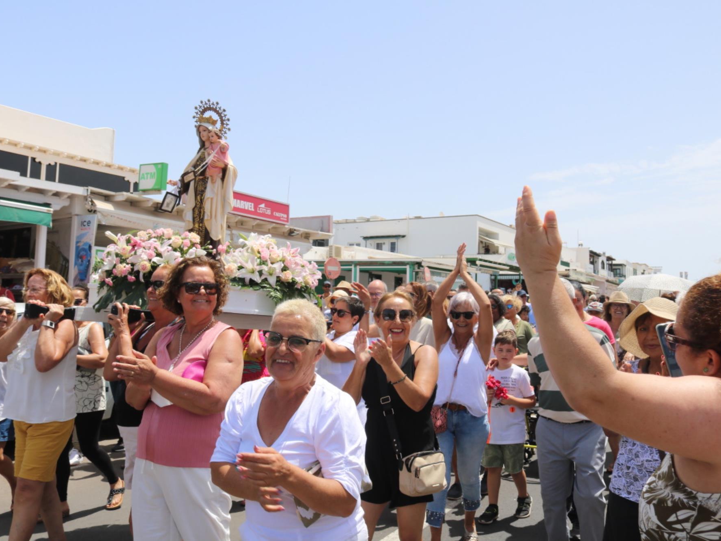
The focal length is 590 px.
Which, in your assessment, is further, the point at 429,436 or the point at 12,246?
the point at 12,246

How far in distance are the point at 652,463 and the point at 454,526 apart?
2.65 m

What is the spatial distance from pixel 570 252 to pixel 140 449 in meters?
66.5

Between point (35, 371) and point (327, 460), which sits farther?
point (35, 371)

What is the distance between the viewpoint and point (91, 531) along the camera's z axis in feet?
15.9

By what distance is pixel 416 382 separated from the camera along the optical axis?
144 inches

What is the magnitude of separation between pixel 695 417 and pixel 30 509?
3.93 meters

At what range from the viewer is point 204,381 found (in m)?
3.06

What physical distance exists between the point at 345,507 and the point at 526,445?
5.66 m

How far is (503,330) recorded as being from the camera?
6.29 m

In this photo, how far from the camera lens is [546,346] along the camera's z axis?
1528mm

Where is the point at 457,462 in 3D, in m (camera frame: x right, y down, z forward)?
(0.77, 1.54, 4.80)

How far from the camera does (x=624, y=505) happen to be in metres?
3.09

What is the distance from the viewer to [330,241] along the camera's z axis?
47.8m

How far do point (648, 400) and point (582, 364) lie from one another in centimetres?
18

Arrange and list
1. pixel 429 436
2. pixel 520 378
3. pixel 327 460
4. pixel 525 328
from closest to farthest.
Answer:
pixel 327 460 → pixel 429 436 → pixel 520 378 → pixel 525 328

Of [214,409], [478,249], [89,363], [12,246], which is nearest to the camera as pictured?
[214,409]

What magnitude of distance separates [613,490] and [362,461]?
5.22 feet

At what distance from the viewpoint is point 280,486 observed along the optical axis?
2143 mm

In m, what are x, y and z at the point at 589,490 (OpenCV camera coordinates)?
(1.60, 1.54, 4.21)

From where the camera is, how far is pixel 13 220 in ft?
42.8

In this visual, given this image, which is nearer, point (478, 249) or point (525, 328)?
point (525, 328)

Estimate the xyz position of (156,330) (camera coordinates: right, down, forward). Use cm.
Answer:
(-141, 41, 407)
